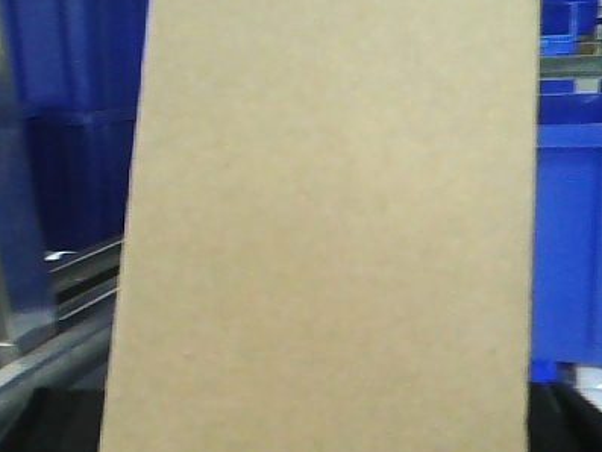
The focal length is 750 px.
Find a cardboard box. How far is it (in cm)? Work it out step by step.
Location: (328, 257)
Edge pixels: (123, 249), (531, 261)
Apparent span = √((531 - 123)² + (261 - 249)²) = 408 px
Real span ≈ 4.7 cm
Depth = focal length · real span / apparent span = 750 · 4.7 / 408 = 8.6 cm
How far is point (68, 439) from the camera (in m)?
0.087
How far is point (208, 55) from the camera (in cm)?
8.8
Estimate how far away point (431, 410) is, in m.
0.084
